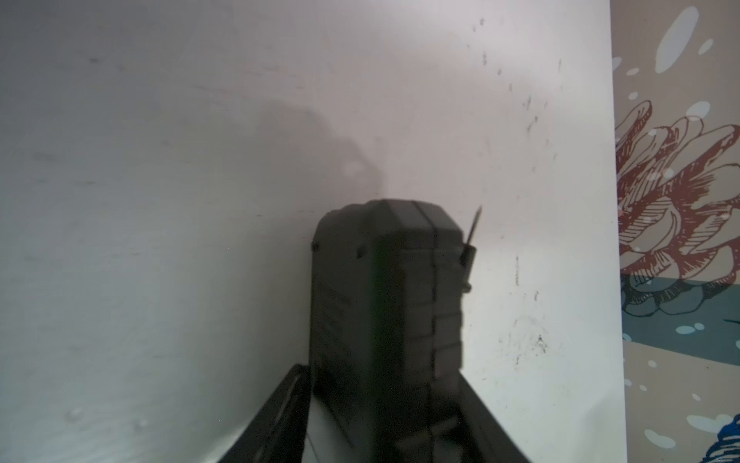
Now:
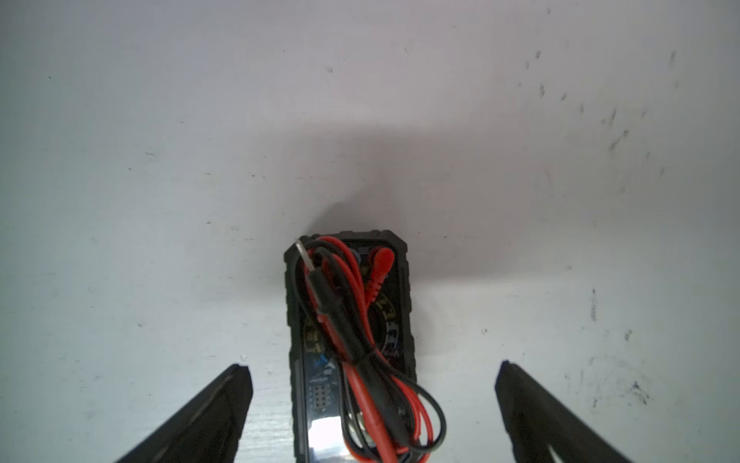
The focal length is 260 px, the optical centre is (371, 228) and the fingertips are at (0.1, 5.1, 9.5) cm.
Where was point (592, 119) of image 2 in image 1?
[516, 100]
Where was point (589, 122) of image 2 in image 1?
[515, 102]
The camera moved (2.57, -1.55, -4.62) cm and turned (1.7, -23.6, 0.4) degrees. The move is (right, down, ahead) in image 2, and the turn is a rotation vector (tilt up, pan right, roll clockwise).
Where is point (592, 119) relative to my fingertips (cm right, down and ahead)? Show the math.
Match in image 1: (516, 100)
Lens distortion: small
Corrected for the turn = (516, 100) rotated by (-1.7, 23.6, -0.4) degrees = (706, 55)
Shift in x = 706 - 592 = 114 px
Pixels from centre = 706 - 371 = 335 px
Depth = (focal length * move right - pixels from centre * move ahead) / shift = (260 * 2.57 - 335 * (-4.62)) / 114 = (668.2 - (-1547.7)) / 114 = 2215.9 / 114 = 19.4 cm
Right of the camera ≈ 16.5 cm
Down from the camera ≈ -7.7 cm
Offset = (right, down, depth) - fingertips = (16.5, -7.7, 19.4) - (0.1, 5.1, 9.5) = (16.4, -12.8, 9.9) cm
Would the fingertips close on that exact spot? no
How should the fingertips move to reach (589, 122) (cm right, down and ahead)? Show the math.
Match in image 1: (515, 102)
Lens distortion: small
Corrected for the turn = (515, 102) rotated by (-1.7, 23.6, -0.4) degrees = (704, 58)
Shift in x = 704 - 589 = 115 px
Pixels from centre = 704 - 371 = 333 px
Depth = (focal length * move right - pixels from centre * move ahead) / shift = (260 * 2.57 - 333 * (-4.62)) / 115 = (668.2 - (-1538.46)) / 115 = 2206.66 / 115 = 19.2 cm
Right of the camera ≈ 16.2 cm
Down from the camera ≈ -7.4 cm
Offset = (right, down, depth) - fingertips = (16.2, -7.4, 19.2) - (0.1, 5.1, 9.5) = (16.1, -12.5, 9.7) cm
Would the fingertips close on that exact spot? no
